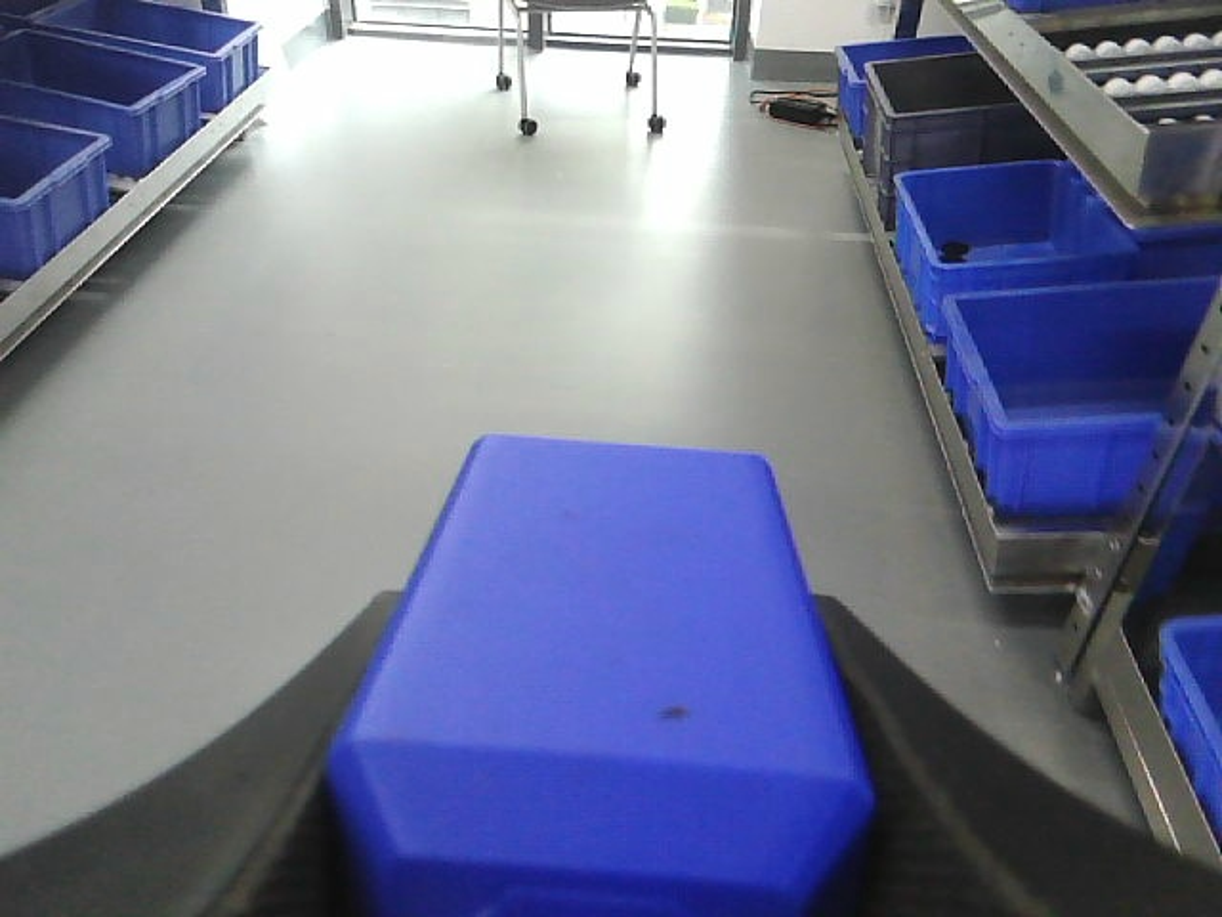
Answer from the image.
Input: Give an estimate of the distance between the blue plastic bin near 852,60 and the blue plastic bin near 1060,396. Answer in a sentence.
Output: The distance of the blue plastic bin near 852,60 from the blue plastic bin near 1060,396 is about 136.6 cm.
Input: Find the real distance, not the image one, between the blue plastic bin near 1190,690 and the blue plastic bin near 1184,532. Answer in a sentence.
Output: A string stretched from the blue plastic bin near 1190,690 to the blue plastic bin near 1184,532 would measure 21.6 cm.
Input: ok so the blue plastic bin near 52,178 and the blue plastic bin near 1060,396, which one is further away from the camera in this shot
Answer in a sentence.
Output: Seen from the camera, of the blue plastic bin near 52,178 and the blue plastic bin near 1060,396 the further one is the blue plastic bin near 52,178.
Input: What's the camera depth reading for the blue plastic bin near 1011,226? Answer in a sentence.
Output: The blue plastic bin near 1011,226 sits 192.1 cm from the camera.
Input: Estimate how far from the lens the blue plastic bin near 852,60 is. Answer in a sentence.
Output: The photo places the blue plastic bin near 852,60 at a depth of 253.0 cm.
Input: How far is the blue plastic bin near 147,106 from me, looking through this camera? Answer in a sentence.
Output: From the viewpoint of this photo, the blue plastic bin near 147,106 is 216.9 cm away.
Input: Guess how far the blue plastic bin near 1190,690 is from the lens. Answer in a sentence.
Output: Looking through the camera, the blue plastic bin near 1190,690 is about 100.2 cm away.
